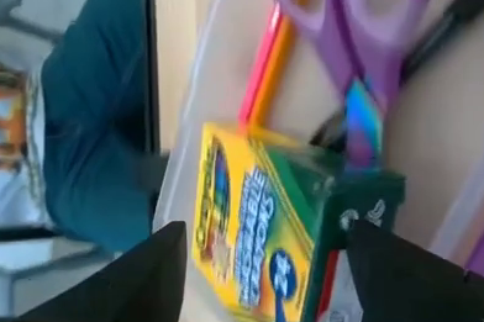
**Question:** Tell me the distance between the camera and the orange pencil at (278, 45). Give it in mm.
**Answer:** 193 millimetres

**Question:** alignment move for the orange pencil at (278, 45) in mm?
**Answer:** Right by 14 millimetres and up by 43 millimetres

